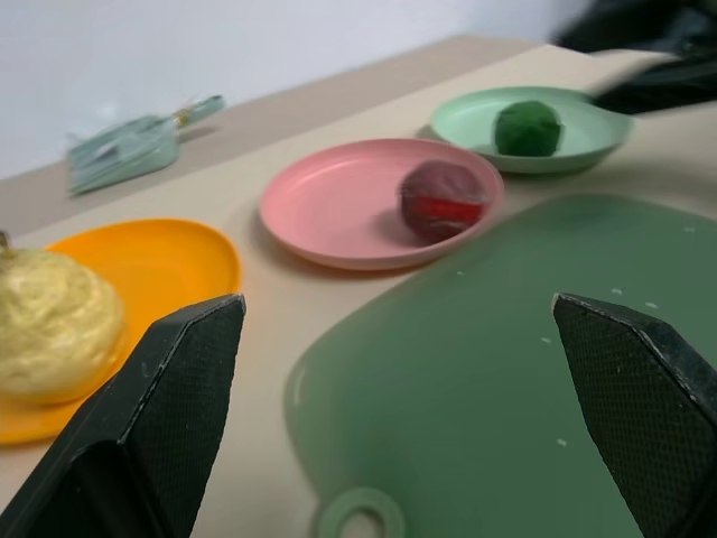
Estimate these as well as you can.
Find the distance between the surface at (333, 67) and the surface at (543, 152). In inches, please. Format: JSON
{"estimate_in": 18.3}

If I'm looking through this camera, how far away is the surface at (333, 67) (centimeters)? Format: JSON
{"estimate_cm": 72.6}

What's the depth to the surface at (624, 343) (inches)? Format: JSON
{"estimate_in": 2.9}

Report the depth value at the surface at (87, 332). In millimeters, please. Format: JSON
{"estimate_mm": 226}

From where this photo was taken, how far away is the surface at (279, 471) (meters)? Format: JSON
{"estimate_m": 0.199}

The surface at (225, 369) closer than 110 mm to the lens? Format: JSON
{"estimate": true}

